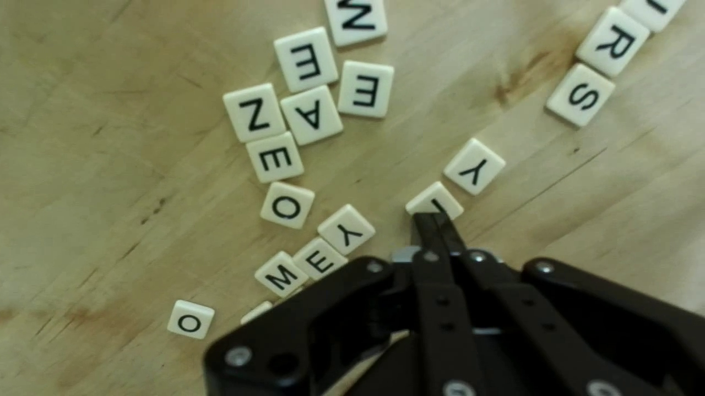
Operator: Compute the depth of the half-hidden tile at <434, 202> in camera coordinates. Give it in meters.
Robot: ~0.173 m
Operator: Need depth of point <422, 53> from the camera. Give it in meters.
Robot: ~0.146 m
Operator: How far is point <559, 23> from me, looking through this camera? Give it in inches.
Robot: ~5.7 in
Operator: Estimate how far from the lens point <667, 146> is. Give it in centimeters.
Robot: ~16.9 cm
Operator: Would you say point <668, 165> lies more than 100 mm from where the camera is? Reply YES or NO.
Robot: YES
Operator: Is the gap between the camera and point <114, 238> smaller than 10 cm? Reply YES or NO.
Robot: NO
